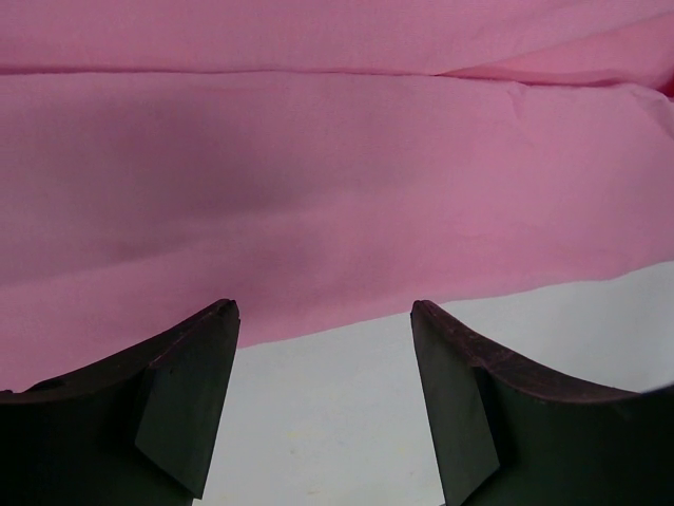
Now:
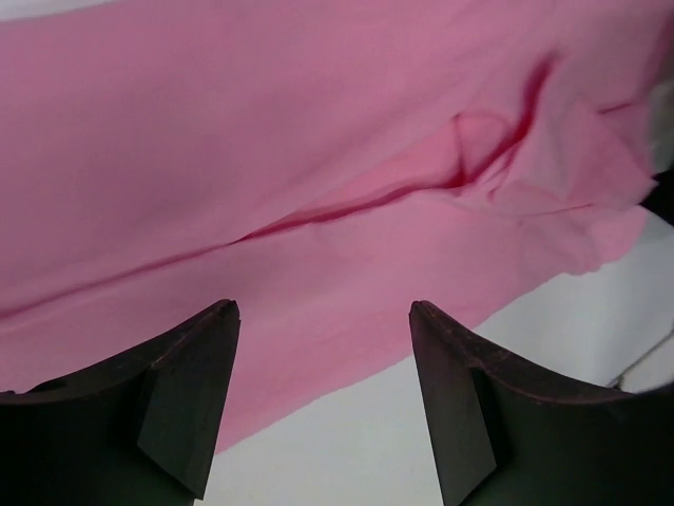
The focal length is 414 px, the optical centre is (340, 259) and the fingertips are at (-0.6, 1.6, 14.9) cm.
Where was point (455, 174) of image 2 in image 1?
[671, 81]
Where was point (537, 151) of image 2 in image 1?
out of view
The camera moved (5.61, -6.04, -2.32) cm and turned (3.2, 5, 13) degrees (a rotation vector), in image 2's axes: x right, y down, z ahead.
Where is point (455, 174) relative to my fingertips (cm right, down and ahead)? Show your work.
Same point in image 1: (671, 81)
Lens distortion: small
With the camera's turn undone = (671, 81) rotated by (-3.2, -5, -13) degrees = (568, 57)
Disparity in y = 57 - 174 = -117 px
Pixels from centre = 57 - 259 = -202 px
Depth = (focal length * move down - pixels from centre * move ahead) / disparity = (414 * (-6.04) - (-202) * (-2.32)) / (-117) = (-2500.56 - 468.64) / (-117) = -2969.2 / (-117) = 25.4 cm
Right of the camera = (x - centre x) * depth / focal length = (455 - 340) * 25.4 / 414 = 7.1 cm
Down from the camera = (y - centre y) * depth / focal length = (174 - 259) * 25.4 / 414 = -5.2 cm
Offset = (right, down, depth) - fingertips = (7.1, -5.2, 25.4) - (-0.6, 1.6, 14.9) = (7.7, -6.8, 10.5) cm
Between the fingers? no
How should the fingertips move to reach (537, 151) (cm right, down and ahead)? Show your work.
Same point in image 1: out of view, so can't triangulate
Estimated depth ≈ 25.2 cm
Right of the camera = (x - centre x) * depth / focal length = (537 - 340) * 25.2 / 414 = 12.0 cm
Down from the camera = (y - centre y) * depth / focal length = (151 - 259) * 25.2 / 414 = -6.6 cm
Offset = (right, down, depth) - fingertips = (12.0, -6.6, 25.2) - (-0.6, 1.6, 14.9) = (12.6, -8.2, 10.3) cm
Between the fingers? no
